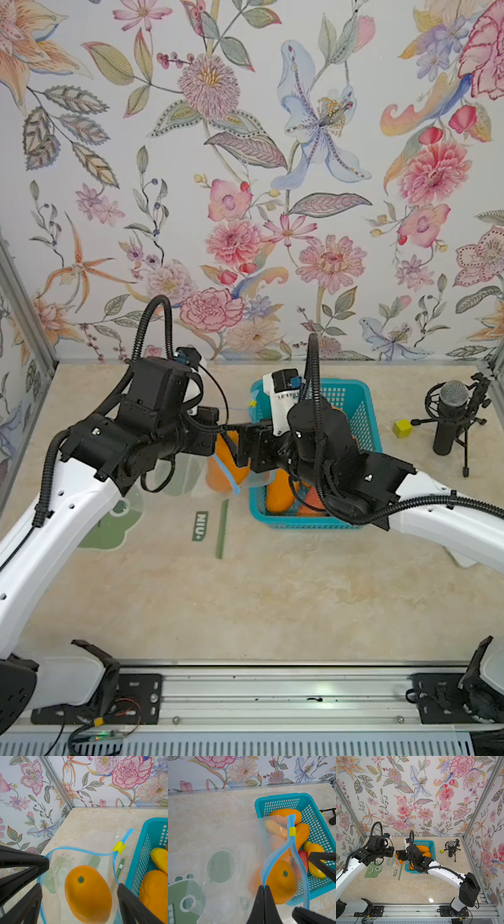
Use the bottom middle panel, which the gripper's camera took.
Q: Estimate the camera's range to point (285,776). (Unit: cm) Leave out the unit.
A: 51
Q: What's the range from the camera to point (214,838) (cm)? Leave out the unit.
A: 40
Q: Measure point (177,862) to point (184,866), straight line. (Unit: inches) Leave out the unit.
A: 1
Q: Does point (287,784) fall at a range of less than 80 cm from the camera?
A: yes
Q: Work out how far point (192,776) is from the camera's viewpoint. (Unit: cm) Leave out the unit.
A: 42
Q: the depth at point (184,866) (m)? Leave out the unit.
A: 0.37
